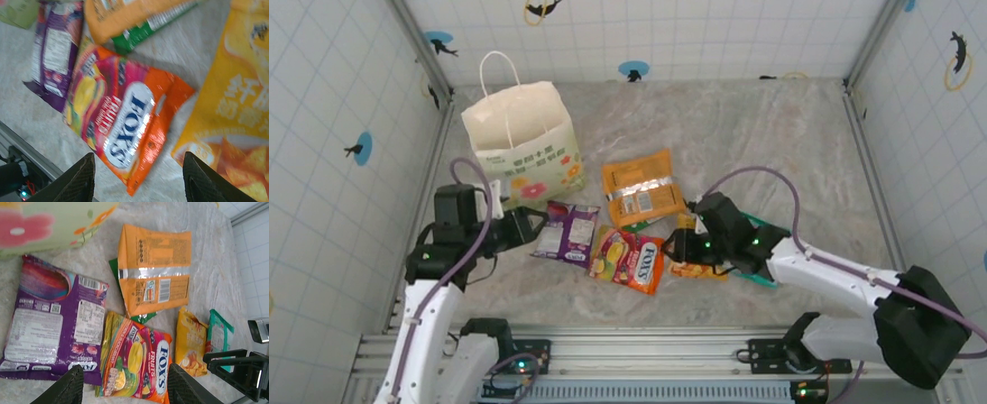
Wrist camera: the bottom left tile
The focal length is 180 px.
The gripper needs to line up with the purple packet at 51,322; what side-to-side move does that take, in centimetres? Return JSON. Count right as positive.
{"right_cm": -9.3}
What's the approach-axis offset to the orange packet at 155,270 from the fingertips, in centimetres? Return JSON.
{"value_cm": 24.5}
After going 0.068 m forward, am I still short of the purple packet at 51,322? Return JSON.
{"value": true}
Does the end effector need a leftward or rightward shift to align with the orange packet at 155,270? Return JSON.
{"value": "right"}
